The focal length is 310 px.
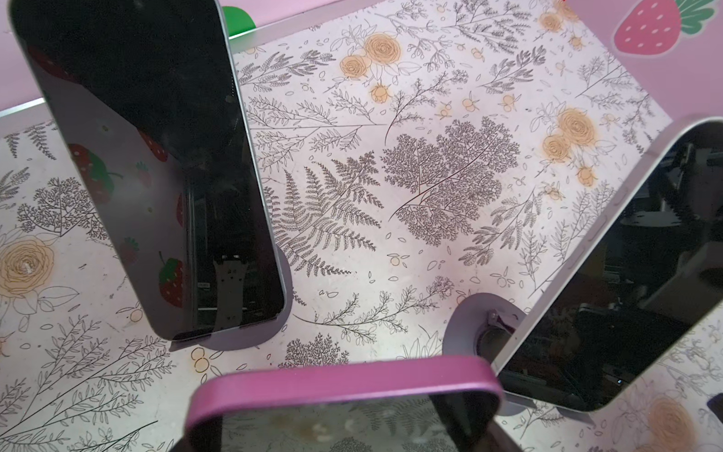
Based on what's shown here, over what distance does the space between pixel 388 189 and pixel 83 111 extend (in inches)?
8.33

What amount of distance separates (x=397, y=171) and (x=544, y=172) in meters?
0.15

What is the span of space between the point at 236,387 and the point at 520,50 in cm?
43.6

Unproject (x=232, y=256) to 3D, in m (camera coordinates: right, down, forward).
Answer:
(-0.066, 0.015, 0.152)

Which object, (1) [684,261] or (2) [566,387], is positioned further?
(2) [566,387]

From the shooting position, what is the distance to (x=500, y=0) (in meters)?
0.40

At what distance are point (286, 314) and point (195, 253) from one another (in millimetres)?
101

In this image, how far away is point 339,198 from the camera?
271 millimetres

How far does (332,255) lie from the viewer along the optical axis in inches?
9.94

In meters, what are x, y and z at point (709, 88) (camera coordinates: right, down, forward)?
(0.405, -0.149, 0.390)

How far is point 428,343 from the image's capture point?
241 millimetres

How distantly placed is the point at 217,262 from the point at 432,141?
0.762 ft

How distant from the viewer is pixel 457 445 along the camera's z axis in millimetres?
77

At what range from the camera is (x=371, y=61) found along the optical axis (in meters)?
0.33

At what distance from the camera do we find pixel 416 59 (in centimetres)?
34.3

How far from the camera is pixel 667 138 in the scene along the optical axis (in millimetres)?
121

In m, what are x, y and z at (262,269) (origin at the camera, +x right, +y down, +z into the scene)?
(-0.052, 0.022, 0.158)

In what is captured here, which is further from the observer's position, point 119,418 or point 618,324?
point 119,418

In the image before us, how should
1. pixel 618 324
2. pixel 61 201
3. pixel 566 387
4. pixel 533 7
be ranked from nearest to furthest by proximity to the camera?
1. pixel 618 324
2. pixel 566 387
3. pixel 61 201
4. pixel 533 7

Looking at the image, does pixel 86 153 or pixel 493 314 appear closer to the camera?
pixel 86 153

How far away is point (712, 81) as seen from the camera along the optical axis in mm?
385

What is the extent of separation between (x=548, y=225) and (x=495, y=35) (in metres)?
0.22

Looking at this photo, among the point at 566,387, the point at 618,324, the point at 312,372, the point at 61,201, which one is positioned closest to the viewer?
the point at 312,372
